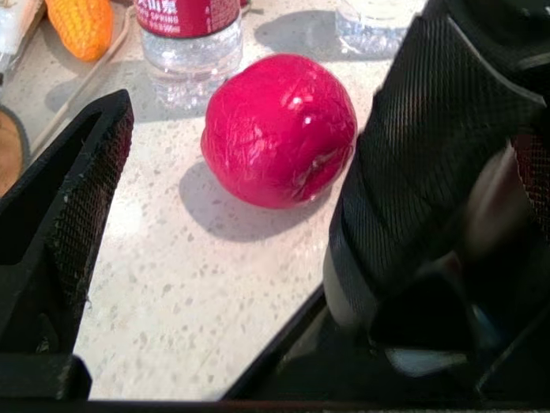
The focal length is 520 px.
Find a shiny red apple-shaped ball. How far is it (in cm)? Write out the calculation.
Location: (282, 125)
Endpoints: (223, 186), (333, 77)
Size in pixels = √((333 - 223)² + (186 - 77)²) = 155 px
Actual size ≈ 7.7 cm
Depth = focal length × actual size / size in pixels = 520 × 7.7 / 155 = 25.8 cm
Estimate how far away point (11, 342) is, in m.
0.069
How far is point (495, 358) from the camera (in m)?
0.183
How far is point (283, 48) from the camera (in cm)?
38.7
